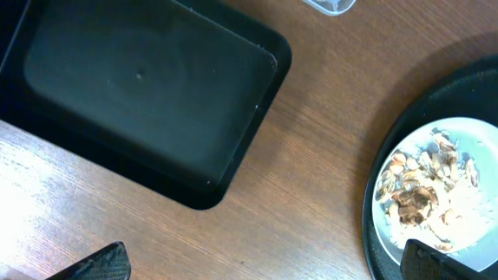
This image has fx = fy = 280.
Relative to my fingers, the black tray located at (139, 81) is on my left.
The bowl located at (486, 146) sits 33 cm from the gripper's fingertips.
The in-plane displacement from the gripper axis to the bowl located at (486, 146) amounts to 25 cm to the right and 6 cm down.
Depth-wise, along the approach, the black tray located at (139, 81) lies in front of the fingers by 23 cm.
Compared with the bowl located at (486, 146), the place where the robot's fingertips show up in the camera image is lower.
